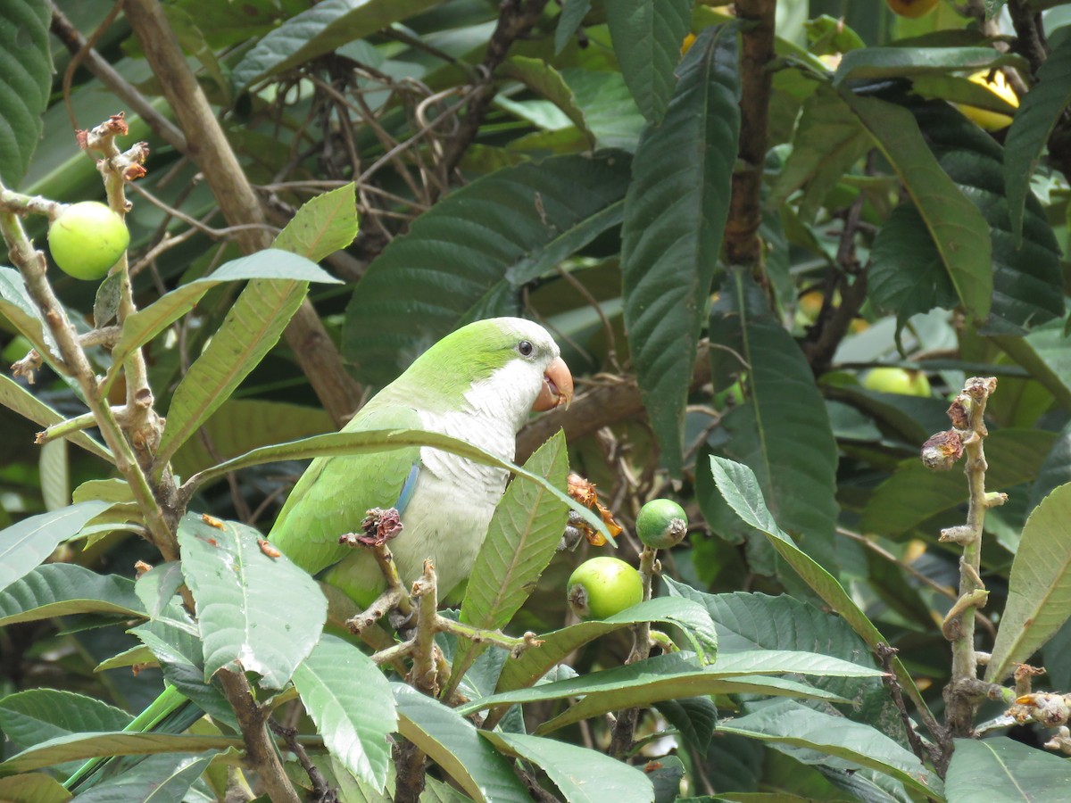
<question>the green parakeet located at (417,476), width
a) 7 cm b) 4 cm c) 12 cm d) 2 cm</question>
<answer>a</answer>
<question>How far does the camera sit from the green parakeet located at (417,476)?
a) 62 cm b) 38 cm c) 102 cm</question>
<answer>a</answer>
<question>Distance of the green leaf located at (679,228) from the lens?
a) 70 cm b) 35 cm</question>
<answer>a</answer>
